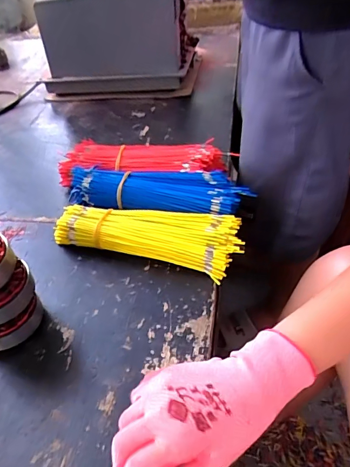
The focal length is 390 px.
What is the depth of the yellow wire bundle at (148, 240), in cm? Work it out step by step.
Opposite edges: (53, 237), (243, 251)
Physical size ≈ 26.0 cm
Size in pixels = sqrt((243 - 53)^2 + (251 - 237)^2) = 191 px
Depth = focal length * physical size / size in pixels = 390 * 26.0 / 191 = 53.1 cm
